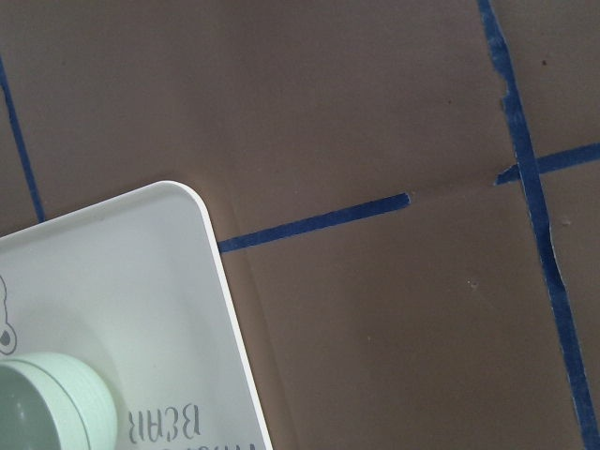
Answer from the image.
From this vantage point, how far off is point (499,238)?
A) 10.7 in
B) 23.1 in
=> A
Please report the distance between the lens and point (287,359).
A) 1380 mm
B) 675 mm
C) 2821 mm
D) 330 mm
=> D
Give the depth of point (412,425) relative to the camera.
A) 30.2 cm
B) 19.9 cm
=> A
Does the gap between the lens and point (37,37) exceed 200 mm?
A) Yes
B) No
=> A
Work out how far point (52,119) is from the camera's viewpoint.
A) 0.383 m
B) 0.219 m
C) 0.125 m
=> A
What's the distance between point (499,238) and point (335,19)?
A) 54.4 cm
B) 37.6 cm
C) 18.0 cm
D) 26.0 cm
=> C
